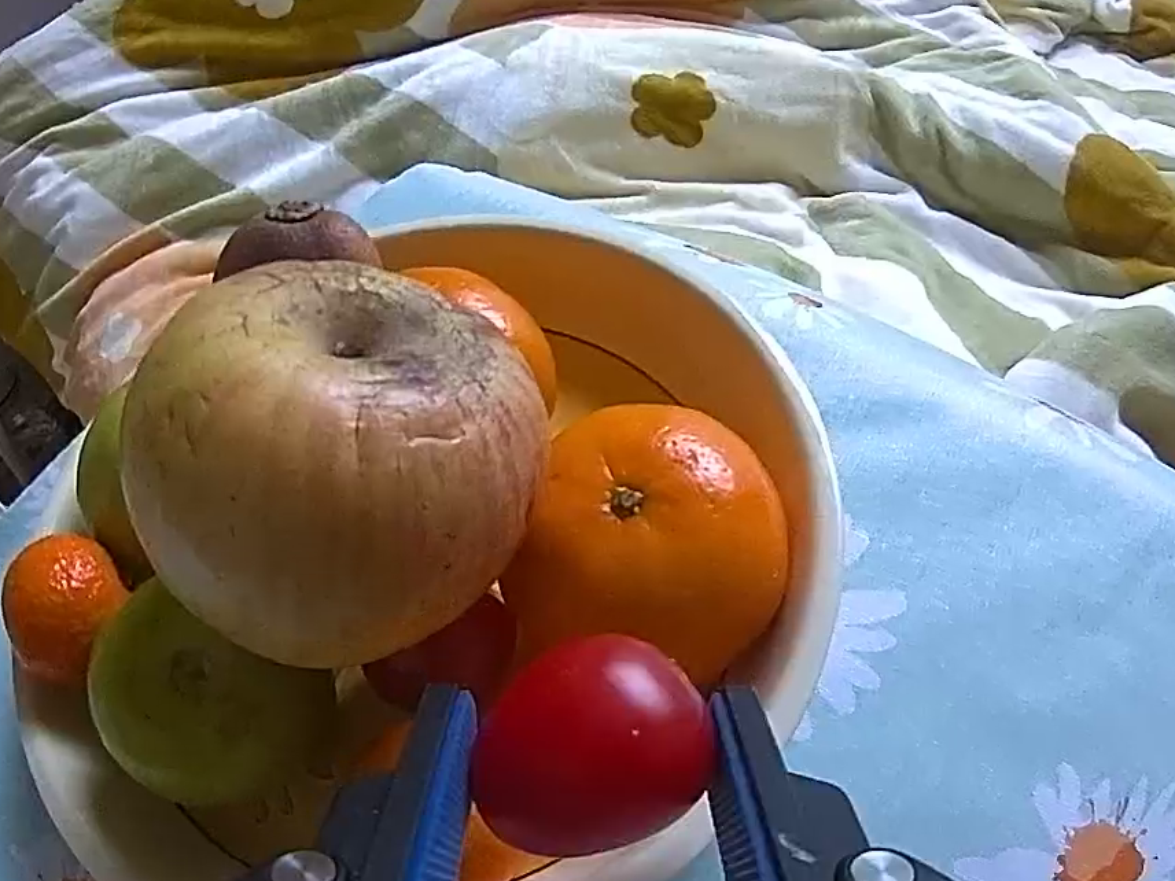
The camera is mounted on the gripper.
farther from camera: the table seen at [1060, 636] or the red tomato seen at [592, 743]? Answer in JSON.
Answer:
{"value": "table"}
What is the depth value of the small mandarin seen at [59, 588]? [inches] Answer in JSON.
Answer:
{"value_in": 6.3}
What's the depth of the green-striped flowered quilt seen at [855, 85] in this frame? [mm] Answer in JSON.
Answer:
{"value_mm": 548}
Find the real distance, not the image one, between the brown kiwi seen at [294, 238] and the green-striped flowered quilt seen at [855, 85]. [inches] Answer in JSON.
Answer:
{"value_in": 19.9}
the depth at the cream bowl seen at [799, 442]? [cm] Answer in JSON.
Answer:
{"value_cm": 17.6}
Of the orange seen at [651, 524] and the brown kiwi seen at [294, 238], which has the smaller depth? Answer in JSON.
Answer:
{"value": "orange"}
